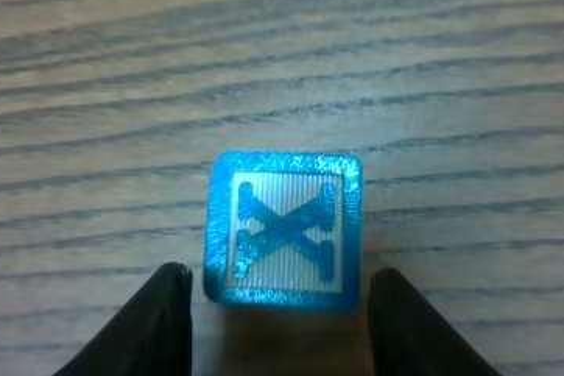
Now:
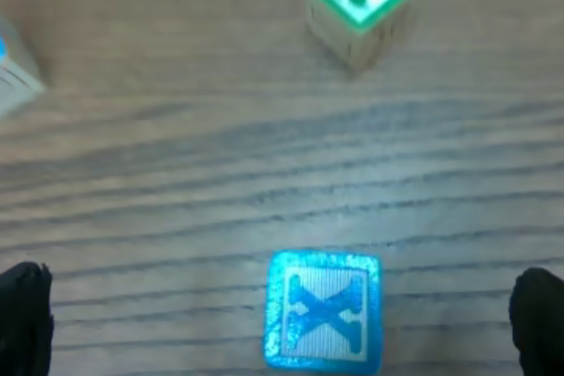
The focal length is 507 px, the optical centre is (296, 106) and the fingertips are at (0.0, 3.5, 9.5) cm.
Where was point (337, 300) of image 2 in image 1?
[301, 215]
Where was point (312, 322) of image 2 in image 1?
[269, 243]
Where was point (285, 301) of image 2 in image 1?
[234, 217]
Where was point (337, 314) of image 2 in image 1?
[302, 232]
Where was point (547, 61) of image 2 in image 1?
out of view
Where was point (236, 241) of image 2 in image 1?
[180, 147]
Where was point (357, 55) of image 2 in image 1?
out of view
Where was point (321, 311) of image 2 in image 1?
[281, 228]
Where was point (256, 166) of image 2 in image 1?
[205, 55]
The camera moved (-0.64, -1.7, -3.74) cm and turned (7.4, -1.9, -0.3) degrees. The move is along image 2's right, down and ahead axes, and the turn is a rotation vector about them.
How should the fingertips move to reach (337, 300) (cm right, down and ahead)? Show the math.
Match in image 1: (301, 215)
Lens distortion: small
Without the rotation = (301, 215) rotated by (-7.4, 1.9, 0.3) degrees = (318, 286)
Parallax in x = 318 − 337 = -19 px
Pixels from centre = 318 − 296 = 22 px
Depth = (focal length × move right − pixels from centre × move ahead) ÷ parallax = (507 × (-0.64) − 22 × (-3.74)) ÷ (-19) = (-324.48 − (-82.28)) ÷ (-19) = -242.2 ÷ (-19) = 12.7 cm
Right of the camera = (x − centre x) × depth ÷ focal length = (337 − 296) × 12.7 ÷ 507 = 1.0 cm
Down from the camera = (y − centre y) × depth ÷ focal length = (300 − 106) × 12.7 ÷ 507 = 4.9 cm
From the fingertips = (right, down, depth) − fingertips = (1.0, 4.9, 12.7) − (0.0, 3.5, 9.5) = (1.0, 1.4, 3.2) cm
Between the fingers? no
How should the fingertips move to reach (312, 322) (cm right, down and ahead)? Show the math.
Match in image 1: (269, 243)
Lens distortion: small
Without the rotation = (269, 243) rotated by (-7.4, 1.9, 0.3) degrees = (284, 316)
Parallax in x = 284 − 312 = -28 px
Pixels from centre = 284 − 296 = -12 px
Depth = (focal length × move right − pixels from centre × move ahead) ÷ parallax = (507 × (-0.64) − (-12) × (-3.74)) ÷ (-28) = (-324.48 − 44.88) ÷ (-28) = -369.36 ÷ (-28) = 13.2 cm
Right of the camera = (x − centre x) × depth ÷ focal length = (312 − 296) × 13.2 ÷ 507 = 0.4 cm
Down from the camera = (y − centre y) × depth ÷ focal length = (322 − 106) × 13.2 ÷ 507 = 5.6 cm
From the fingertips = (right, down, depth) − fingertips = (0.4, 5.6, 13.2) − (0.0, 3.5, 9.5) = (0.4, 2.1, 3.7) cm
Between the fingers? no
